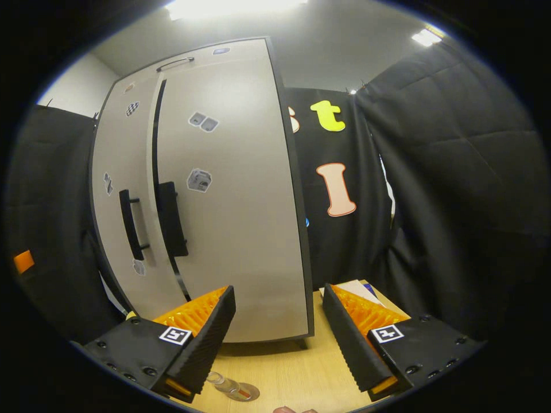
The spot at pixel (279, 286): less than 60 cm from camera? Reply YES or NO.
YES.
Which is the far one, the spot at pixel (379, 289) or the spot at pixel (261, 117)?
spot at pixel (379, 289)
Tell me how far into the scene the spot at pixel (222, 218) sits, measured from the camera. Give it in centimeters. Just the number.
30.0
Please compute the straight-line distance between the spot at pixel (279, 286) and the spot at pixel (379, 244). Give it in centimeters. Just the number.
88.3
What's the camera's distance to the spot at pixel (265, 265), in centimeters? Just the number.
31.7
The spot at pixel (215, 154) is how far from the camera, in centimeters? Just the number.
29.1
